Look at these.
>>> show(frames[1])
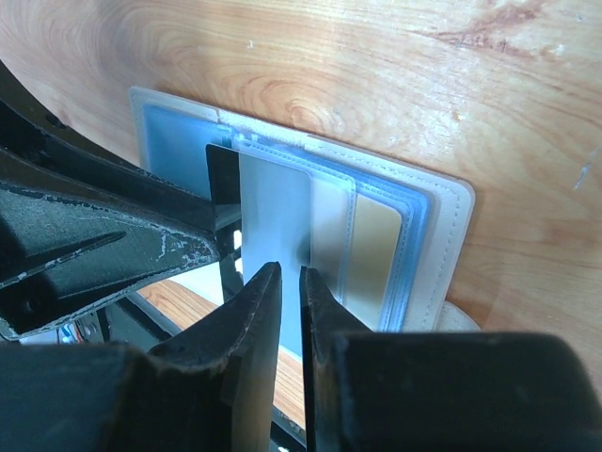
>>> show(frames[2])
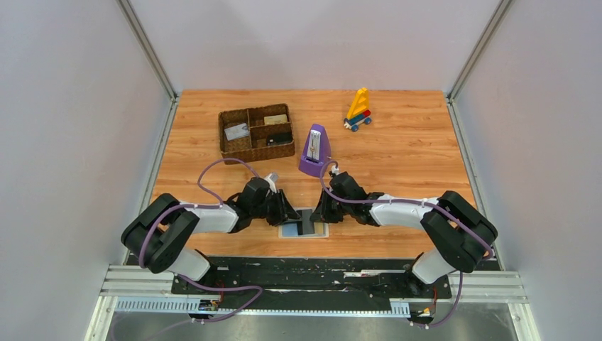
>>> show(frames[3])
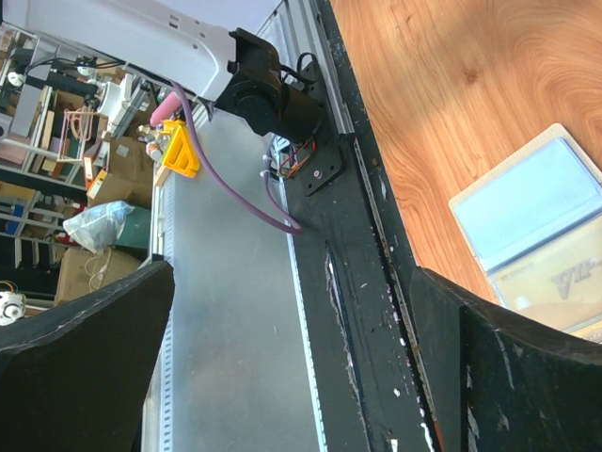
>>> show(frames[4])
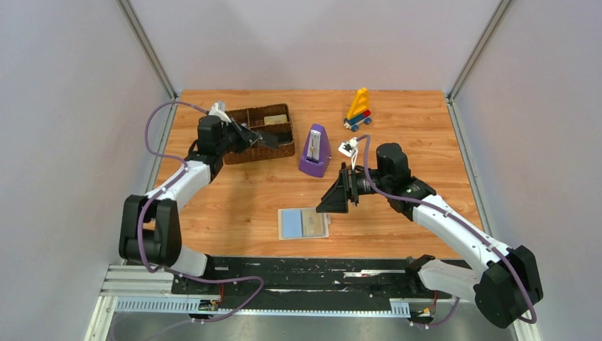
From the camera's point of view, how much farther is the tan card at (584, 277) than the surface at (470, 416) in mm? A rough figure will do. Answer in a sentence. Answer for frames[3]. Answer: Taking the surface at (470, 416) as the reference, the tan card at (584, 277) is farther away by 164 millimeters.
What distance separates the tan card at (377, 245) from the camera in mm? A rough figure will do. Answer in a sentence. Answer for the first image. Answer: The range from the camera to the tan card at (377, 245) is 133 millimeters.
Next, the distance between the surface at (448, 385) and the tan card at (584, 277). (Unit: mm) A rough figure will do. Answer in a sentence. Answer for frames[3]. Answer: The distance from the surface at (448, 385) to the tan card at (584, 277) is 209 millimeters.
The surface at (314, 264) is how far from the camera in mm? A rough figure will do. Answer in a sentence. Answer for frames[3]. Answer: The depth of the surface at (314, 264) is 472 millimeters.
